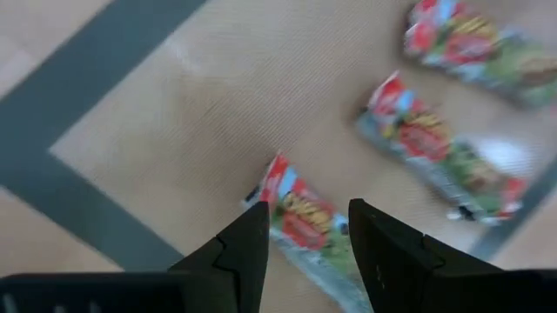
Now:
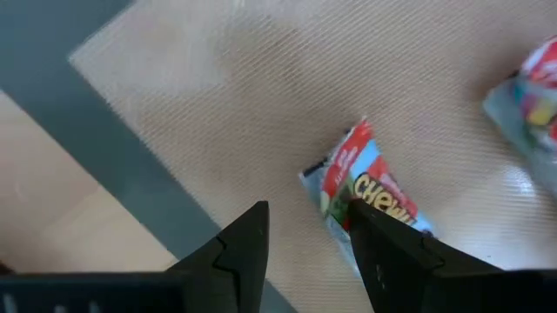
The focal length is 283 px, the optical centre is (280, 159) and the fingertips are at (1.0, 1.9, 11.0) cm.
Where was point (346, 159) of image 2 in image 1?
[273, 183]
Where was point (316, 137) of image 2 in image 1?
[248, 172]
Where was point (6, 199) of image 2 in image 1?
out of view
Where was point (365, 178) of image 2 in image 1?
[290, 195]
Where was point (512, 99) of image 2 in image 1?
[368, 123]
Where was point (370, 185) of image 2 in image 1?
[295, 200]
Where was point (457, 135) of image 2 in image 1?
[347, 153]
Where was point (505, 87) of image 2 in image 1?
[363, 117]
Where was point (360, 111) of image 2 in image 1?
[276, 148]
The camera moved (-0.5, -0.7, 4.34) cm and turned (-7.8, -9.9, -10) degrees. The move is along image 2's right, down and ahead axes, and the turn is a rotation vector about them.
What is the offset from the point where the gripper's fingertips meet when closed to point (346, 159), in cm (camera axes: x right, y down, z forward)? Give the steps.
Match in image 1: (273, 183)
Lens distortion: small
With the camera's turn undone = (273, 183) rotated by (7.8, 9.9, 10) degrees = (321, 147)
Shift in x = 321 − 346 = -25 px
Pixels from centre = 321 − 280 = 41 px
Depth = (focal length × move right − pixels from centre × move ahead) / shift = (283 × (-0.5) − 41 × 4.34) / (-25) = (-141.5 − 177.94) / (-25) = -319.44 / (-25) = 12.8 cm
Right of the camera = (x − centre x) × depth / focal length = (346 − 280) × 12.8 / 283 = 3.0 cm
Down from the camera = (y − centre y) × depth / focal length = (159 − 159) × 12.8 / 283 = 0.0 cm
Offset = (right, down, depth) − fingertips = (3.0, 0.0, 12.8) − (1.0, 1.9, 11.0) = (2.0, -1.9, 1.8) cm
Between the fingers? no
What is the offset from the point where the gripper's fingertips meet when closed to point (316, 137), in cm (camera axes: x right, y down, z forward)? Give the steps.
Match in image 1: (248, 172)
Lens distortion: small
With the camera's turn undone = (248, 172) rotated by (7.8, 9.9, 10) degrees = (298, 132)
Shift in x = 298 − 316 = -18 px
Pixels from centre = 298 − 280 = 18 px
Depth = (focal length × move right − pixels from centre × move ahead) / shift = (283 × (-0.5) − 18 × 4.34) / (-18) = (-141.5 − 78.12) / (-18) = -219.62 / (-18) = 12.2 cm
Right of the camera = (x − centre x) × depth / focal length = (316 − 280) × 12.2 / 283 = 1.6 cm
Down from the camera = (y − centre y) × depth / focal length = (137 − 159) × 12.2 / 283 = -0.9 cm
Offset = (right, down, depth) − fingertips = (1.6, -0.9, 12.2) − (1.0, 1.9, 11.0) = (0.6, -2.8, 1.2) cm
Between the fingers? no
